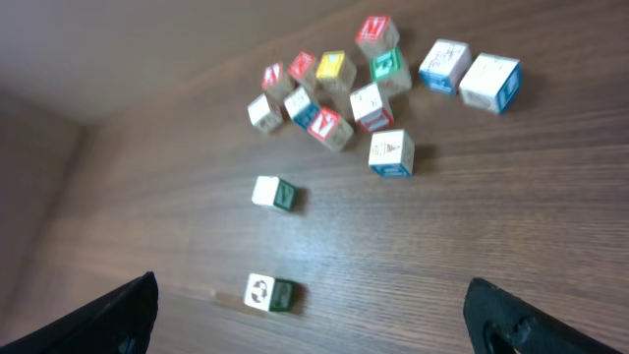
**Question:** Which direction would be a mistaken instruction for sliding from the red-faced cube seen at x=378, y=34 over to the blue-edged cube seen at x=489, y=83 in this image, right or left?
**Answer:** left

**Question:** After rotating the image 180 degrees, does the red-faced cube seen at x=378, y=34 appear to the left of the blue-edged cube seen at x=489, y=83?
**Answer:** no

